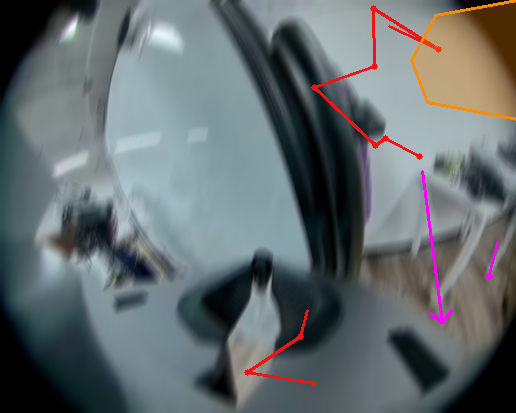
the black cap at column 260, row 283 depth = 10.2 centimeters
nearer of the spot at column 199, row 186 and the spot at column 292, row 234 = the spot at column 292, row 234
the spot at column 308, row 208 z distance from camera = 7.6 centimeters
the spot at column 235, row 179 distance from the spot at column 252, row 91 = 6.3 centimeters
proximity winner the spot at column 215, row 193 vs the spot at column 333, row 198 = the spot at column 333, row 198
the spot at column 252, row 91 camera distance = 5.9 centimeters
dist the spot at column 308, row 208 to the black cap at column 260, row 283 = 8.3 centimeters
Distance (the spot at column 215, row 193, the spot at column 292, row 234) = 8.0 centimeters
